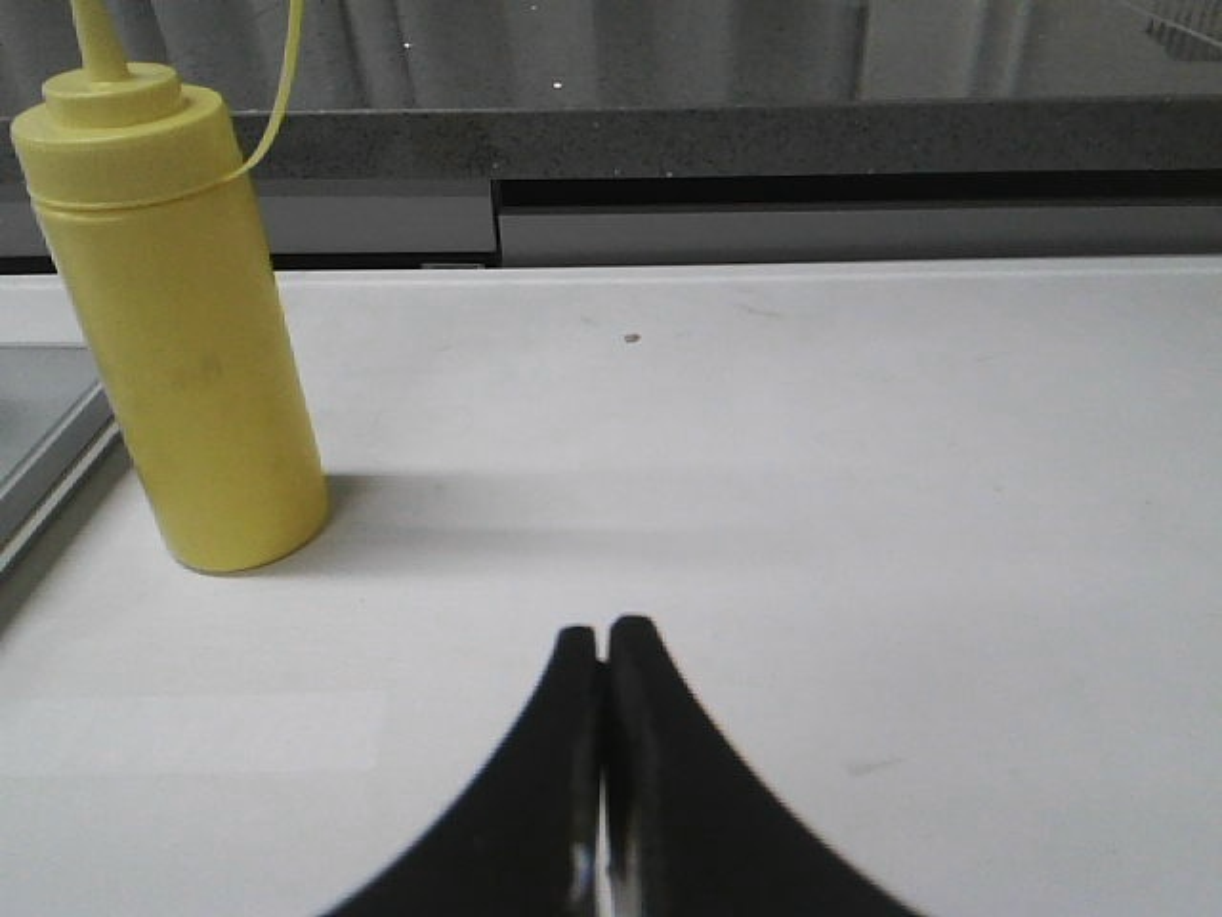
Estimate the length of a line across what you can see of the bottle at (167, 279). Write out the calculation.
Physical span ≈ 17.4 cm
Edge pixels: (157, 63), (182, 563)
Span in the image = √((182 − 157)² + (563 − 63)²) = 501 px
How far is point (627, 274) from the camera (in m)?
0.56
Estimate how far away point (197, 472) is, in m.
0.33
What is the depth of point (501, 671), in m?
0.31
